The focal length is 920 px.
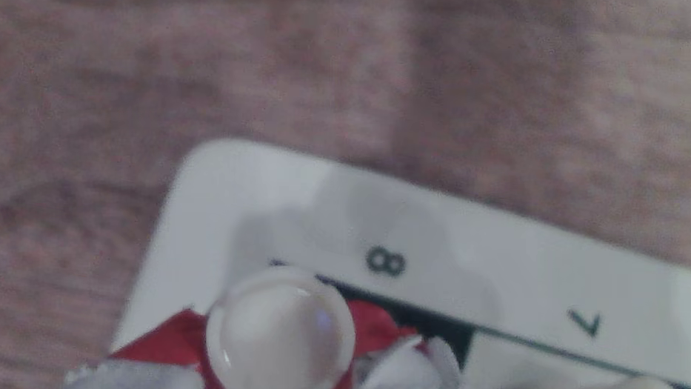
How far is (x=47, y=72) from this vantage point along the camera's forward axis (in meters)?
0.172

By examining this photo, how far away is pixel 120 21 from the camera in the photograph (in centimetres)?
17.5

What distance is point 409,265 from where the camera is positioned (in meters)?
0.163

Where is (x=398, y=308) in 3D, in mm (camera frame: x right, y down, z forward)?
(9, 20, 160)

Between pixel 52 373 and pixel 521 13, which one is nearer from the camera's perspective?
pixel 52 373

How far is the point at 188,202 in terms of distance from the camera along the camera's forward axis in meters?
0.165

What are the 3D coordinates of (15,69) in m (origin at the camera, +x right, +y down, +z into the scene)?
(-0.065, -0.025, 0.172)

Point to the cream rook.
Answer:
(281, 349)

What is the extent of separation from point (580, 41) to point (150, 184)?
8.8 cm

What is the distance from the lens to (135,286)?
16.1 centimetres

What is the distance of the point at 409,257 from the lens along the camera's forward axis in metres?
0.163

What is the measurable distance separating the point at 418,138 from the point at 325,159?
0.059ft

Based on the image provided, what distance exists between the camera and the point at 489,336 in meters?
0.160

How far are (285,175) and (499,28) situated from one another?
0.169 ft

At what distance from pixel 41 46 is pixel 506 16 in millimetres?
93

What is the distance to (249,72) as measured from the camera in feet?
0.565
